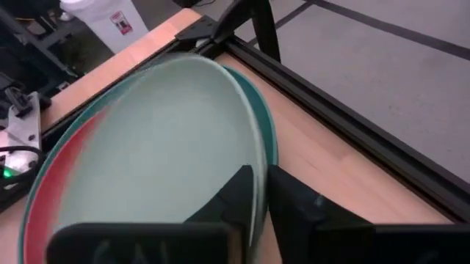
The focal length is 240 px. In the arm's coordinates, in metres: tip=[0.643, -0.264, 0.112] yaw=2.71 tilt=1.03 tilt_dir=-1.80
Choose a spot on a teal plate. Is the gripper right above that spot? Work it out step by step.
Teal plate: pixel (266, 125)
Where the gripper would land: (291, 231)
Error right in the picture ≈ -0.004 m
Error up in the picture ≈ 0.070 m
Picture right, in the arm's axes = (cos(yaw), sin(yaw)) = (cos(2.71), sin(2.71)) = (-0.908, 0.418)
Picture up, in the arm's axes = (-sin(yaw), cos(yaw)) = (-0.418, -0.908)
Move = error right * picture right + error up * picture up = -0.004 * (-0.908, 0.418) + 0.070 * (-0.418, -0.908) = (-0.026, -0.065) m
New position = tip + move = (0.643, -0.264) + (-0.026, -0.065) = (0.617, -0.329) m
Distance to move = sqrt((-0.026)^2 + (-0.065)^2) = 0.070 m
Lined up (within 0.02 m)? 0.070 >= 0.02, so no
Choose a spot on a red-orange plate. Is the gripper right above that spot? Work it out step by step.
Red-orange plate: pixel (65, 170)
Where the gripper would land: (291, 231)
Error right in the picture ≈ -0.221 m
Error up in the picture ≈ 0.067 m
Picture right, in the arm's axes = (cos(yaw), sin(yaw)) = (cos(2.71), sin(2.71)) = (-0.908, 0.418)
Picture up, in the arm's axes = (-sin(yaw), cos(yaw)) = (-0.418, -0.908)
Move = error right * picture right + error up * picture up = -0.221 * (-0.908, 0.418) + 0.067 * (-0.418, -0.908) = (0.173, -0.153) m
New position = tip + move = (0.643, -0.264) + (0.173, -0.153) = (0.816, -0.417) m
Distance to move = sqrt(0.173^2 + (-0.153)^2) = 0.231 m
Lined up (within 0.02 m)? 0.231 >= 0.02, so no
